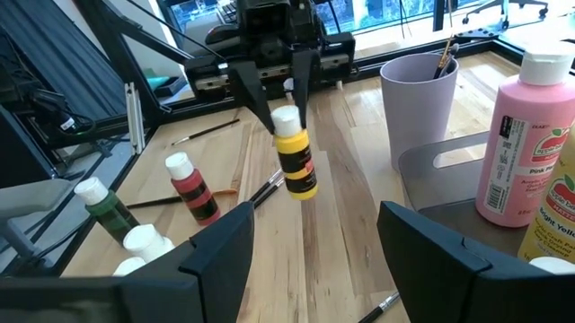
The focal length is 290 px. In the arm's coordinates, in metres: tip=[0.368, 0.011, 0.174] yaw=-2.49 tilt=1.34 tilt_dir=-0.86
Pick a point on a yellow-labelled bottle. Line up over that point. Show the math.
Yellow-labelled bottle: at (292, 139)
Going straight down, the gripper lands: below the picture
Error right in the picture: about -0.026 m
Error up in the picture: about 0.158 m
Picture right, in the arm's axes = (cos(yaw), sin(yaw)) = (cos(-2.49), sin(-2.49)) = (-0.795, -0.606)
Picture up, in the arm's axes = (-sin(yaw), cos(yaw)) = (0.606, -0.795)
Move = error right * picture right + error up * picture up = -0.026 * (-0.795, -0.606) + 0.158 * (0.606, -0.795) = (0.116, -0.110) m
Goal = tip + move = (0.368, 0.011) + (0.116, -0.110) = (0.484, -0.099) m
Distance to move = sqrt(0.116^2 + (-0.110)^2) = 0.160 m
Lined up to begin with (within 0.02 m)? 0.160 >= 0.02, so no
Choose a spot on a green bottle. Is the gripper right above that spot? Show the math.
Green bottle: at (106, 207)
Going straight down, the gripper lands: below the picture
Error right in the picture: about -0.260 m
Error up in the picture: about 0.167 m
Picture right, in the arm's axes = (cos(yaw), sin(yaw)) = (cos(-2.49), sin(-2.49)) = (-0.795, -0.606)
Picture up, in the arm's axes = (-sin(yaw), cos(yaw)) = (0.606, -0.795)
Move = error right * picture right + error up * picture up = -0.260 * (-0.795, -0.606) + 0.167 * (0.606, -0.795) = (0.308, 0.025) m
Goal = tip + move = (0.368, 0.011) + (0.308, 0.025) = (0.676, 0.036) m
Distance to move = sqrt(0.308^2 + 0.025^2) = 0.309 m
Lined up (within 0.02 m)? 0.309 >= 0.02, so no
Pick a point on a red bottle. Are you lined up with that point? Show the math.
Red bottle: at (189, 183)
Going straight down, the gripper lands: below the picture
Error right in the picture: about -0.159 m
Error up in the picture: about 0.182 m
Picture right, in the arm's axes = (cos(yaw), sin(yaw)) = (cos(-2.49), sin(-2.49)) = (-0.795, -0.606)
Picture up, in the arm's axes = (-sin(yaw), cos(yaw)) = (0.606, -0.795)
Move = error right * picture right + error up * picture up = -0.159 * (-0.795, -0.606) + 0.182 * (0.606, -0.795) = (0.237, -0.048) m
Goal = tip + move = (0.368, 0.011) + (0.237, -0.048) = (0.605, -0.037) m
Distance to move = sqrt(0.237^2 + (-0.048)^2) = 0.242 m
Lined up (within 0.02 m)? 0.242 >= 0.02, so no
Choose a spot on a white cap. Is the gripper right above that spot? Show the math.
White cap: at (91, 189)
Going straight down, the gripper lands: below the picture
Error right in the picture: about -0.263 m
Error up in the picture: about 0.169 m
Picture right, in the arm's axes = (cos(yaw), sin(yaw)) = (cos(-2.49), sin(-2.49)) = (-0.795, -0.606)
Picture up, in the arm's axes = (-sin(yaw), cos(yaw)) = (0.606, -0.795)
Move = error right * picture right + error up * picture up = -0.263 * (-0.795, -0.606) + 0.169 * (0.606, -0.795) = (0.311, 0.025) m
Goal = tip + move = (0.368, 0.011) + (0.311, 0.025) = (0.679, 0.036) m
Distance to move = sqrt(0.311^2 + 0.025^2) = 0.312 m
Lined up (within 0.02 m)? 0.312 >= 0.02, so no
